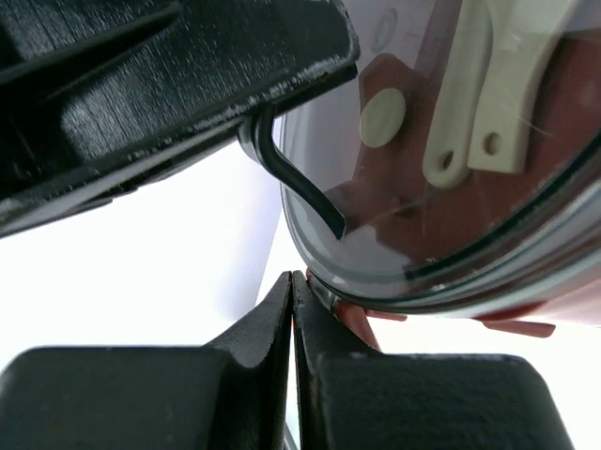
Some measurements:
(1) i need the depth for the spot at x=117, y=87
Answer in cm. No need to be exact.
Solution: The distance from the camera to the spot at x=117, y=87 is 7 centimetres.
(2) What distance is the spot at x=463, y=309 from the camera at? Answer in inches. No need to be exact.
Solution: The spot at x=463, y=309 sits 3 inches from the camera.
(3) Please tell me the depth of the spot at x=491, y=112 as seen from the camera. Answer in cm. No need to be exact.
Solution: The range from the camera to the spot at x=491, y=112 is 9 centimetres.
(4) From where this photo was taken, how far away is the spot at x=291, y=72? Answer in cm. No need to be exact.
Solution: From the lens, the spot at x=291, y=72 is about 7 centimetres away.
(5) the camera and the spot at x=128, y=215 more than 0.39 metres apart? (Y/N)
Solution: Y.
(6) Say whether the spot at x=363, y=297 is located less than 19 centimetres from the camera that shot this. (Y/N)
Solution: Y.
